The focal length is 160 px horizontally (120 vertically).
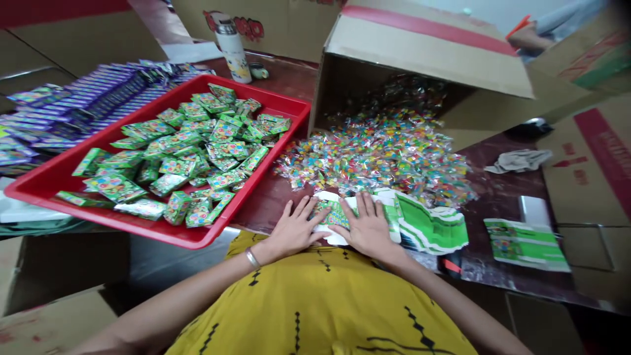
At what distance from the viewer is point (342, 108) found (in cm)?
50.7

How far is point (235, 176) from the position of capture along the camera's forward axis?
336 mm

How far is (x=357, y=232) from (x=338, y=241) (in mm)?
66

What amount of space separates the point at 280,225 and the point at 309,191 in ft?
0.40

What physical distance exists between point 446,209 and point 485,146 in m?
0.37

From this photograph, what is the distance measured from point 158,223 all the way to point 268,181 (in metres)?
0.23

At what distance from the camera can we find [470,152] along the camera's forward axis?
1.657ft

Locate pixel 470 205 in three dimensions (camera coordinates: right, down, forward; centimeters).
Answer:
(42.3, 10.9, 43.3)

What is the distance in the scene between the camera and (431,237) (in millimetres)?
336

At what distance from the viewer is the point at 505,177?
483mm

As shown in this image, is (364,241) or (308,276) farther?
(364,241)

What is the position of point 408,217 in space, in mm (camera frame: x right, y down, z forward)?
(200, 124, 348)

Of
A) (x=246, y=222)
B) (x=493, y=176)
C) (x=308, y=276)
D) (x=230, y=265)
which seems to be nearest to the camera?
(x=308, y=276)

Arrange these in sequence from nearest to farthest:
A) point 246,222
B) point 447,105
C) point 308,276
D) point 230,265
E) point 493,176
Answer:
point 308,276 → point 230,265 → point 246,222 → point 447,105 → point 493,176

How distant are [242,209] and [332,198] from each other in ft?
0.68

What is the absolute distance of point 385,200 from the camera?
374 mm

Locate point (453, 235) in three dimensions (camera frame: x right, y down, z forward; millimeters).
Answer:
(307, 179, 352)

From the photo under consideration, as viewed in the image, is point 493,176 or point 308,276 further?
point 493,176

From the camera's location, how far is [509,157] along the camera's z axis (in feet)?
1.56

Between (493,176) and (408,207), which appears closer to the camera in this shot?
(408,207)

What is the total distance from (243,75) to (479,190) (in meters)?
0.82

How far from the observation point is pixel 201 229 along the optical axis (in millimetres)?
303

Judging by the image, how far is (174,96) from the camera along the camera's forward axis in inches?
14.41
